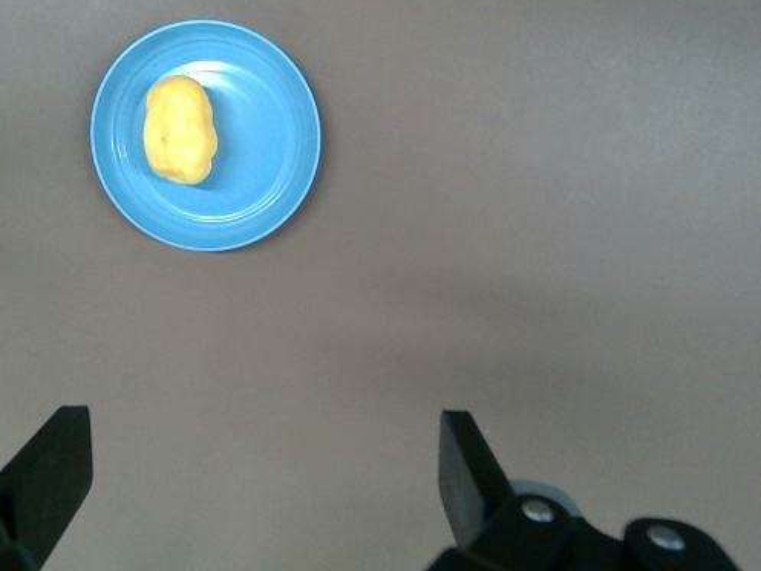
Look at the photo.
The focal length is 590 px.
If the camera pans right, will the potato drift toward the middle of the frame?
No
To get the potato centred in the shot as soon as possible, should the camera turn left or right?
Left
